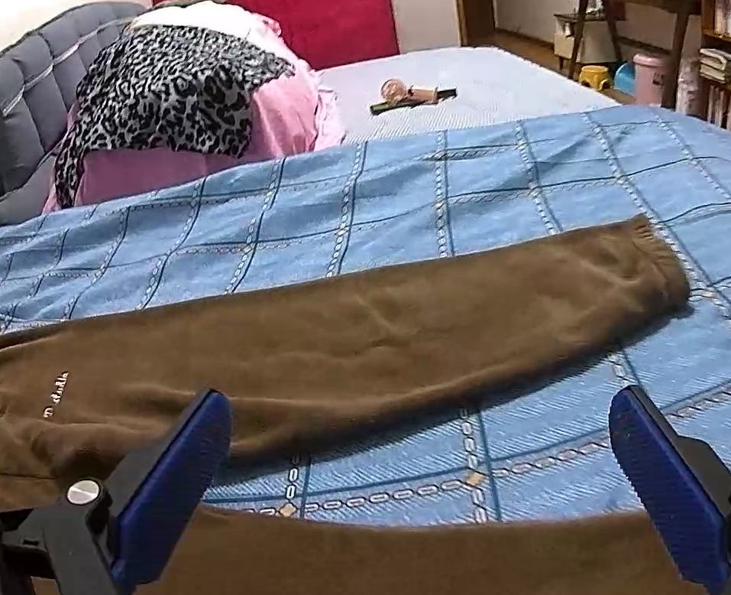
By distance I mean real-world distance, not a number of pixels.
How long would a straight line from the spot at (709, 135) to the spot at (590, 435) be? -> 64.6 cm.
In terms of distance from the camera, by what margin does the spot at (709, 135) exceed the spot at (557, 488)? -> 34.0 cm.
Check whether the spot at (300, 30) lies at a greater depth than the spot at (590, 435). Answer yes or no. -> Yes.
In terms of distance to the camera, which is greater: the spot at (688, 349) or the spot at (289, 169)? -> The spot at (289, 169).
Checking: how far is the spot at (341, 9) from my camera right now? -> 293.9 cm.
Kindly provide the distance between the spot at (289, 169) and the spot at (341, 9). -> 289.8 cm.
